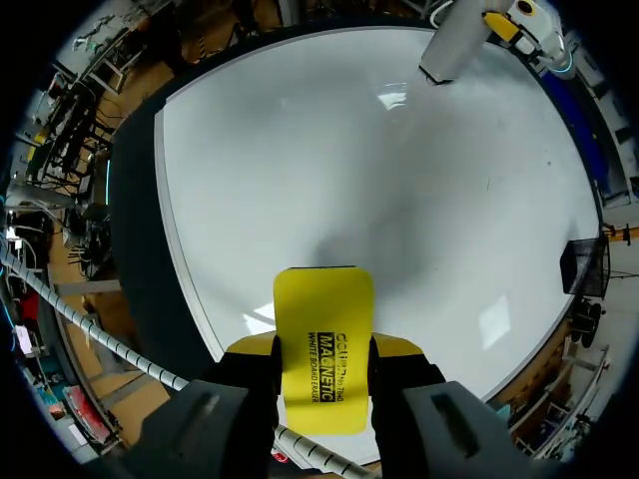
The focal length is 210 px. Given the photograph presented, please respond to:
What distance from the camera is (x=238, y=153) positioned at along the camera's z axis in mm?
184

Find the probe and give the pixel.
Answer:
(454, 45)

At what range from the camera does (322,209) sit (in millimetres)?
179

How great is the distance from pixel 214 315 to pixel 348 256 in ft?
0.46

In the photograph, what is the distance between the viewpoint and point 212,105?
0.19 m

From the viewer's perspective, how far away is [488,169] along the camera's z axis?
0.591 ft

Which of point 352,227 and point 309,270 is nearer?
point 309,270

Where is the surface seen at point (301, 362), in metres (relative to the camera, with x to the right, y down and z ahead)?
(-0.012, 0.058, 0.092)

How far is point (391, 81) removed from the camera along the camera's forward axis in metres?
0.19

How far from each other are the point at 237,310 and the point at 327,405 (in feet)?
0.40

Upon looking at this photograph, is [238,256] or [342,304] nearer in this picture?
[342,304]

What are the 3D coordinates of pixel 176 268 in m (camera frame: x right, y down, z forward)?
(-0.153, 0.025, 0.177)

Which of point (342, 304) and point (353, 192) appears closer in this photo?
point (342, 304)

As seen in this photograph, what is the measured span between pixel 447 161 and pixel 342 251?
0.482 feet

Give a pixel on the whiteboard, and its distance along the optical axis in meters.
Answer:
[349, 150], 0.182 meters

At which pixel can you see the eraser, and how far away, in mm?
[321, 344], 93 mm

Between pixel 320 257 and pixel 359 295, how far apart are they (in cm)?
8.5

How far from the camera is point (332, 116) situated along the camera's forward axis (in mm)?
185

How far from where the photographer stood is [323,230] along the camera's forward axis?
178 millimetres

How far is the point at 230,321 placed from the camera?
173 millimetres
